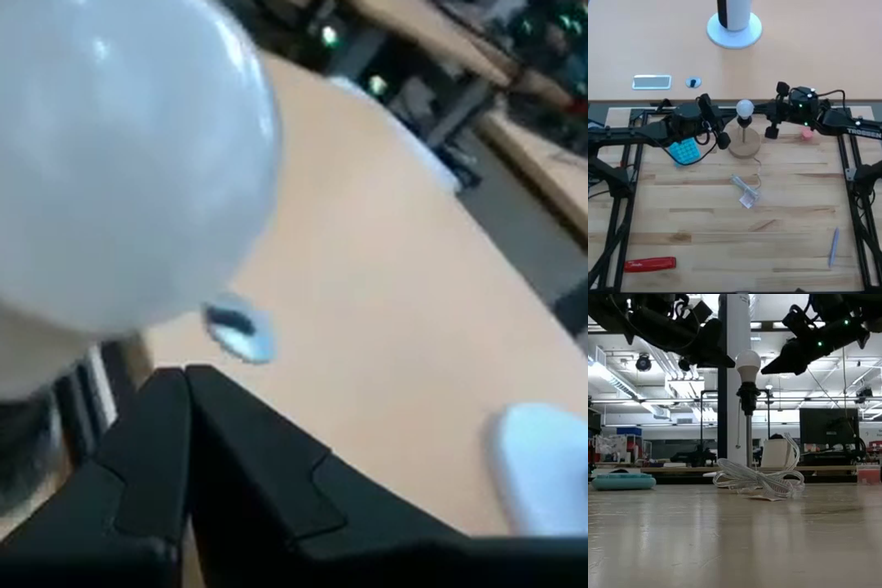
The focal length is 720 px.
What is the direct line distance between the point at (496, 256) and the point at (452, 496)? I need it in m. Roughly 0.676 m
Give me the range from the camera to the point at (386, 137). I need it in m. Roughly 1.375 m
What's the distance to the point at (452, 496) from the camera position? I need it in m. Roughly 0.657 m
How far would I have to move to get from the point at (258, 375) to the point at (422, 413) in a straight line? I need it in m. Roughly 0.201 m
